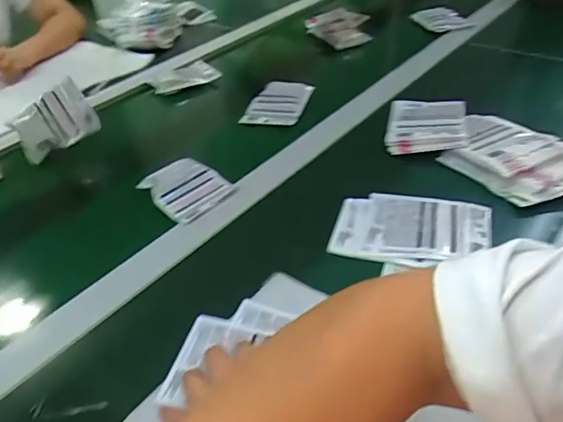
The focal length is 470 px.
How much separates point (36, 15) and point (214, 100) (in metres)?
0.592

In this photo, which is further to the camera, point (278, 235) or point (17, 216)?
point (17, 216)

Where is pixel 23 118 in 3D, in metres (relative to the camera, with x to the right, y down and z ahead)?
(-0.414, -0.150, 0.723)

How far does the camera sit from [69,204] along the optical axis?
2.754 feet

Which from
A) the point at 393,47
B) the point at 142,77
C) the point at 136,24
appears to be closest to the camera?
the point at 142,77

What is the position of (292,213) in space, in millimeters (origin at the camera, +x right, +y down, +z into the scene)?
(14, 4, 636)

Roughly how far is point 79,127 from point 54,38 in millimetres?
435

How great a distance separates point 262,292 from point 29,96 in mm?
827

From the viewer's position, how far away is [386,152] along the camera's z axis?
68.3 cm

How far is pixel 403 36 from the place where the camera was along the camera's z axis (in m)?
1.143

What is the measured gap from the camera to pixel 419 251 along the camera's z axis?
528 mm

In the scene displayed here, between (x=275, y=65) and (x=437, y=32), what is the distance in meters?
0.404

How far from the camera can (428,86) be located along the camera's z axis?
0.957 m

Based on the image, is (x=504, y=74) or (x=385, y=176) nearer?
(x=385, y=176)

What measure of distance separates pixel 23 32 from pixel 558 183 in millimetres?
1248

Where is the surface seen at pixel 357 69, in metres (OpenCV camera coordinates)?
(0.184, -0.348, 1.164)

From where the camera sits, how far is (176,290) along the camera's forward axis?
56.7 cm

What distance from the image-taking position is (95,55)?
3.588 feet

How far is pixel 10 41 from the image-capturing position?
115.6 centimetres

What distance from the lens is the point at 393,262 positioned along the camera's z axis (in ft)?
1.712

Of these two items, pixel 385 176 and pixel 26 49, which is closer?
pixel 385 176

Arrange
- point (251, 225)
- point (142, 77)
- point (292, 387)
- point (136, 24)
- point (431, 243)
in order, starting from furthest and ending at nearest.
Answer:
1. point (136, 24)
2. point (142, 77)
3. point (251, 225)
4. point (431, 243)
5. point (292, 387)

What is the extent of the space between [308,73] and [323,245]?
0.703 meters
